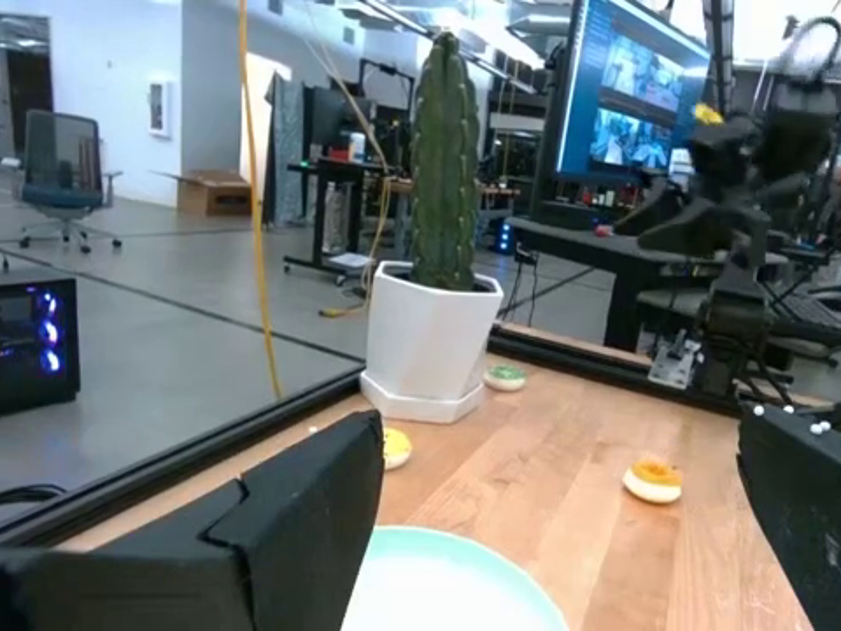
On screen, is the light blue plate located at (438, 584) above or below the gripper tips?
The light blue plate located at (438, 584) appears below the gripper tips in the picture.
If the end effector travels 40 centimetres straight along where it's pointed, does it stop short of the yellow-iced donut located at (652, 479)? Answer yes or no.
no
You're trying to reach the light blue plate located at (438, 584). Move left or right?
Going by the photo, left.
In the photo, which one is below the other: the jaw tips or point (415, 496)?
Point (415, 496) appears below the jaw tips in the photo.
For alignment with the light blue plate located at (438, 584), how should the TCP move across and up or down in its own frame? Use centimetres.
It's 5.1 centimetres to the left and 21.4 centimetres down.
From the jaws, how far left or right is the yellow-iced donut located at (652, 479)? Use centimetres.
11.9 centimetres to the right, roughly.
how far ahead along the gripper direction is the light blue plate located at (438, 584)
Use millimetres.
Still 173 millimetres.
